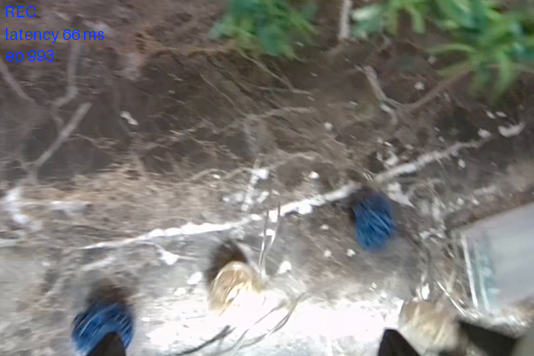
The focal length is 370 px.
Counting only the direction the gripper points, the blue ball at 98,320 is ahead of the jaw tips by 75 mm.
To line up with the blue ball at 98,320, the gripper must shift left.
